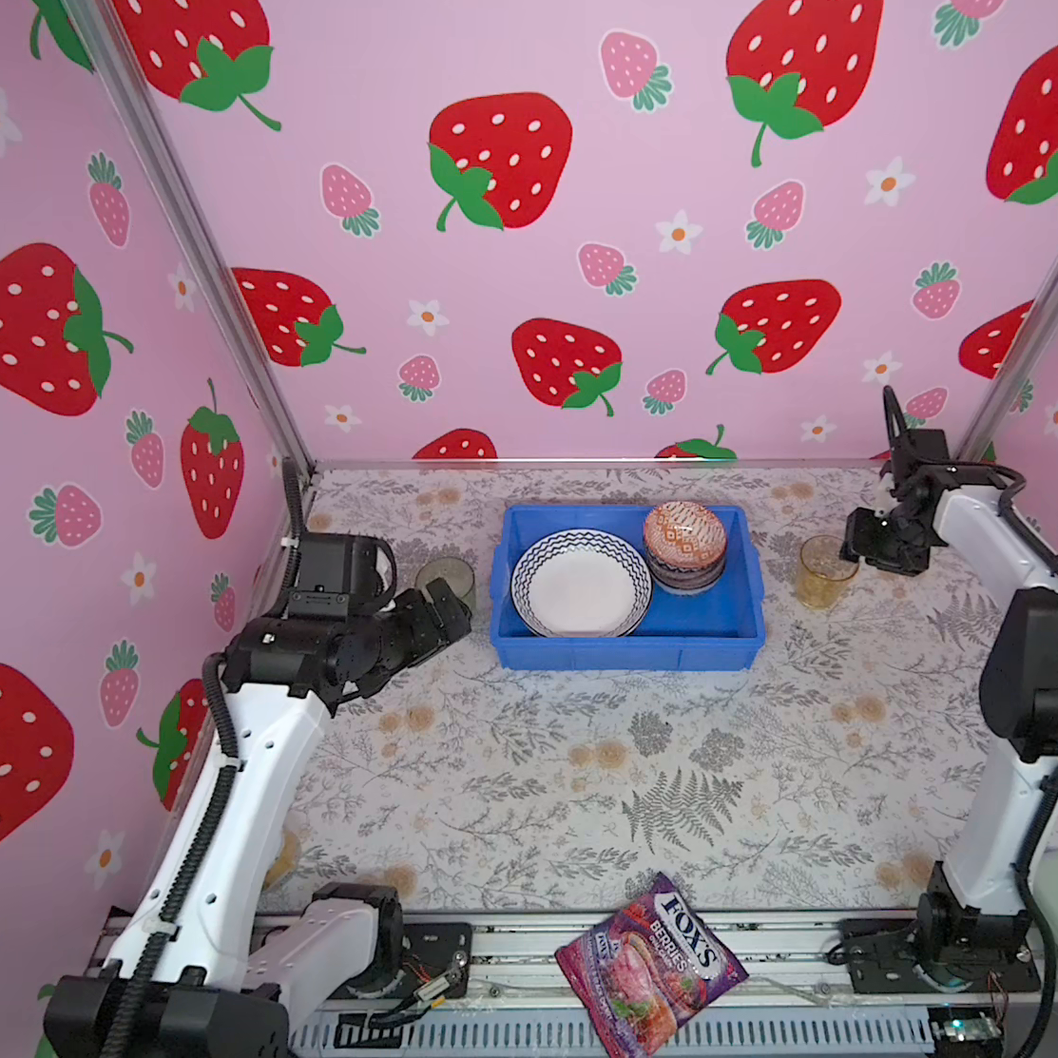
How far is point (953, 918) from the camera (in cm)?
65.9
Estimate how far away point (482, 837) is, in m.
0.842
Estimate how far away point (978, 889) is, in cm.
63.5
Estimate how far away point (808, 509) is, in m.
1.181
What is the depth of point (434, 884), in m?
0.812
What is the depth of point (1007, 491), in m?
0.681
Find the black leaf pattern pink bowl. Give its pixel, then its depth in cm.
(690, 588), 99.4 cm
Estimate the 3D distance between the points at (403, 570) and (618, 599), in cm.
35.1
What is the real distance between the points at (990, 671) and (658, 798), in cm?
44.1
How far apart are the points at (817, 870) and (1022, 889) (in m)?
0.247
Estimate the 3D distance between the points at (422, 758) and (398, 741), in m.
0.043
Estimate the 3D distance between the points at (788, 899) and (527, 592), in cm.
51.8
